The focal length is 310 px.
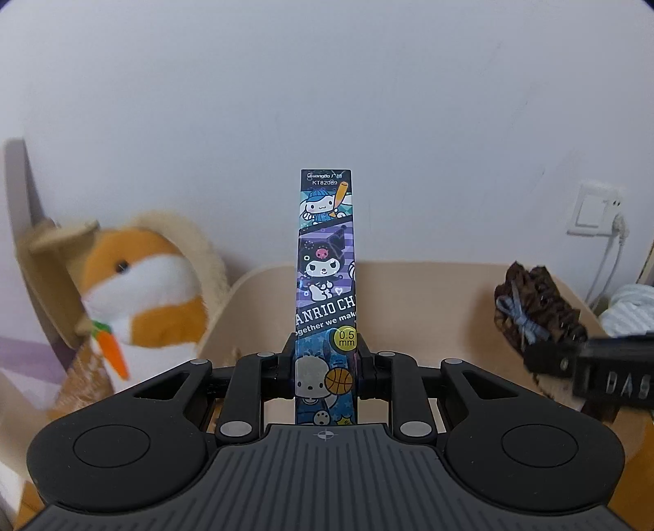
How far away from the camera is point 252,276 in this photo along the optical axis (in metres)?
0.241

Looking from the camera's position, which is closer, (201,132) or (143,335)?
(143,335)

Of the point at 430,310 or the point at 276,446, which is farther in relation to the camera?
the point at 430,310

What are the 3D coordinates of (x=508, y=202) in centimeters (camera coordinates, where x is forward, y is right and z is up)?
(34.0, 23.5, 8.4)

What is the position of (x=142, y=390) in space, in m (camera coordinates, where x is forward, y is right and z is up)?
(0.072, -0.054, -0.036)

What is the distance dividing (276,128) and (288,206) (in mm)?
89

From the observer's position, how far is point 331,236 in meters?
0.117

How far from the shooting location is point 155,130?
0.268 meters

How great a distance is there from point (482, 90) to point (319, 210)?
0.281 m

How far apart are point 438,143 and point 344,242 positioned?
9.82 inches

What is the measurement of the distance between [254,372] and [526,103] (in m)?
0.387

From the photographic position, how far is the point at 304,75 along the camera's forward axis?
0.253 meters

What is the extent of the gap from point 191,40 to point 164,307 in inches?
10.13

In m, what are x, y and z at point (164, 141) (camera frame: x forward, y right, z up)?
(0.276, -0.177, 0.136)

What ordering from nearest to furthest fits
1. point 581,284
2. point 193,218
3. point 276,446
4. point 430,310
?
point 276,446, point 430,310, point 193,218, point 581,284

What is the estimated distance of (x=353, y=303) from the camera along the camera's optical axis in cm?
10.8

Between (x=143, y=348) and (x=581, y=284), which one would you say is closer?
(x=143, y=348)

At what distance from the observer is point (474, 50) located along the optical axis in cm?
23.4

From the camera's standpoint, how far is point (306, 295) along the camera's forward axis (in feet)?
0.356

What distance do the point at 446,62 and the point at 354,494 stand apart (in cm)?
34.4

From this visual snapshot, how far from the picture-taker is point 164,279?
0.209 metres

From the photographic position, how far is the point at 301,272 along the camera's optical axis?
0.366ft

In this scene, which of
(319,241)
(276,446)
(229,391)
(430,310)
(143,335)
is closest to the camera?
(276,446)
